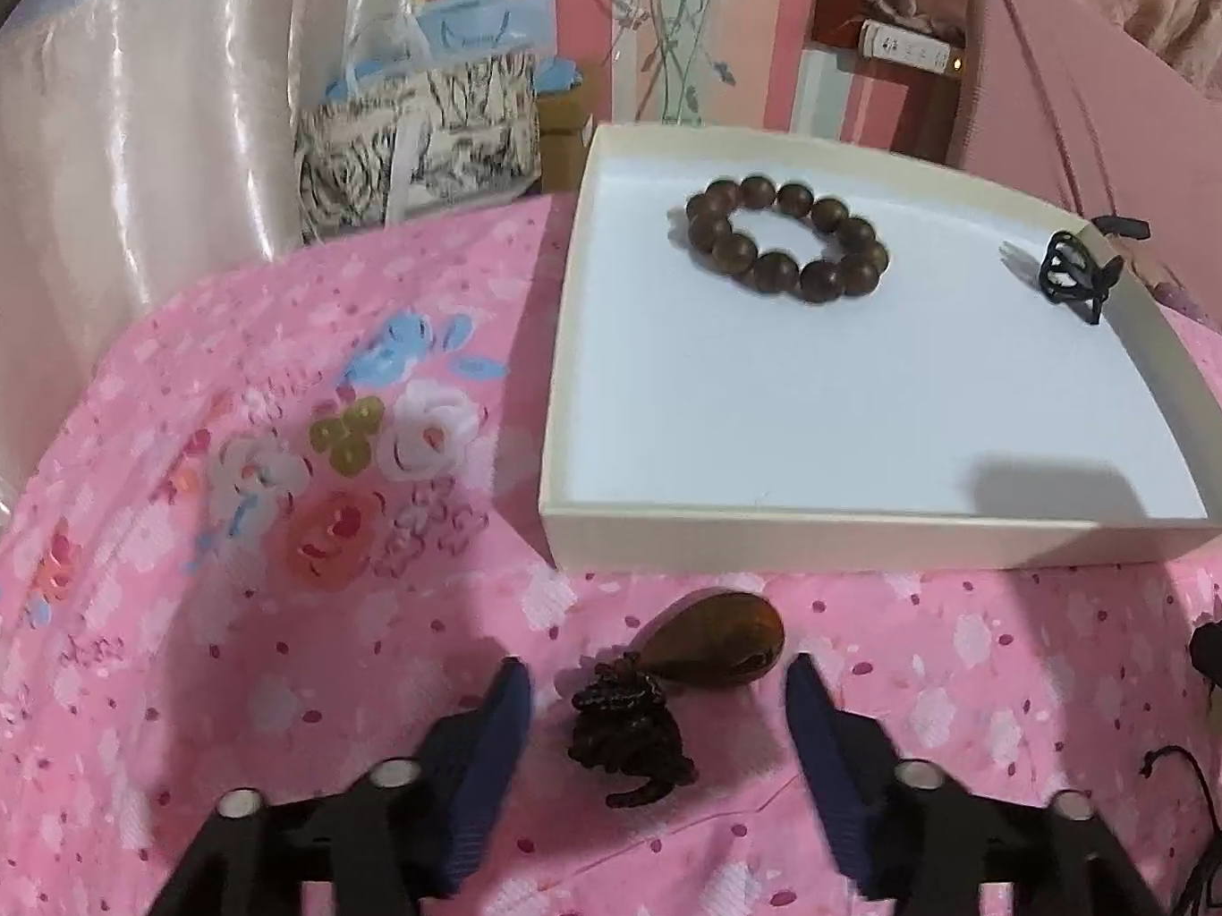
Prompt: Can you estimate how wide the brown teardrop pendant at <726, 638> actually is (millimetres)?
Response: approximately 24 millimetres

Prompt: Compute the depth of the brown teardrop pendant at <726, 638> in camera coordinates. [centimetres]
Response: approximately 13.7 centimetres

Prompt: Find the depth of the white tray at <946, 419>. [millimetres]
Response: approximately 186 millimetres

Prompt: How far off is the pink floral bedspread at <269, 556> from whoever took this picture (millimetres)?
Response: approximately 131 millimetres

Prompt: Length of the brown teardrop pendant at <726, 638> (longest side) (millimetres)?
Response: approximately 35 millimetres

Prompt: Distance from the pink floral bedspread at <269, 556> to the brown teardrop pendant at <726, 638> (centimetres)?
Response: approximately 13.0 centimetres

